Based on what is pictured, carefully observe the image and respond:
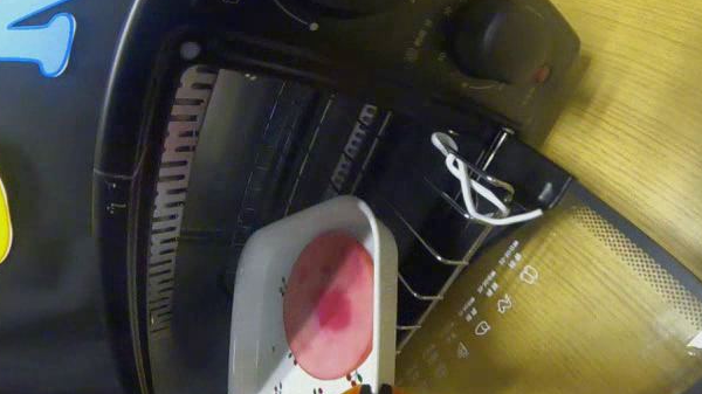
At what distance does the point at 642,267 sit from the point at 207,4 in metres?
0.192

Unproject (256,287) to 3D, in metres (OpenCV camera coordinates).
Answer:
(-0.061, 0.064, 0.233)

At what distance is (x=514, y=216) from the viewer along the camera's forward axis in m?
0.131

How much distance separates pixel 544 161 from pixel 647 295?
0.269ft

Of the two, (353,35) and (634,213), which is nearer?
(353,35)

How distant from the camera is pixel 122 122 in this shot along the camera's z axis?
0.093 meters

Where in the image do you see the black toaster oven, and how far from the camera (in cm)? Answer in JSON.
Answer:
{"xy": [130, 193], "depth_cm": 10.8}

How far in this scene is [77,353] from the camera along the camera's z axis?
0.660 metres

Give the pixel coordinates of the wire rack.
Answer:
[434, 257]

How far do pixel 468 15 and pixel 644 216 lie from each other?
0.123m

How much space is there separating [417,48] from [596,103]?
0.111 meters

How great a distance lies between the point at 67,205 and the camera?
0.543 m

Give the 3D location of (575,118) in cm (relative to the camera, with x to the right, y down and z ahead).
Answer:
(11.3, -5.0, 17.1)

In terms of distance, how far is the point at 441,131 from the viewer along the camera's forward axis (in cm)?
15.4

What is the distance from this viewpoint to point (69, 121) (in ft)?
1.586

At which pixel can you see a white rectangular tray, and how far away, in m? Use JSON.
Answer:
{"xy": [265, 333], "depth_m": 0.224}

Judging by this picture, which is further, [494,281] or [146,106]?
[494,281]

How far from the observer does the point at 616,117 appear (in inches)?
5.93

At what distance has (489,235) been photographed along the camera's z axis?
155mm

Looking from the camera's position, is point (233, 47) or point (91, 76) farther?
point (91, 76)
